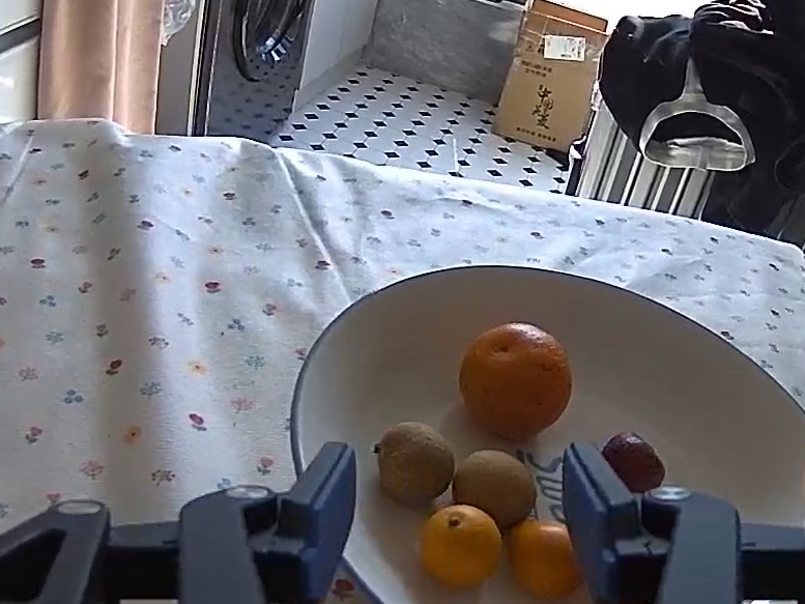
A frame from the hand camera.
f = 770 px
Which way, left or right, should the small orange at (513, 373) be dragged across the image to reach the smooth white plate at (652, 373)?
Options: right | left
-> right
Is the small orange at (513, 373) under 74 mm wide?
Options: No | Yes
-> Yes
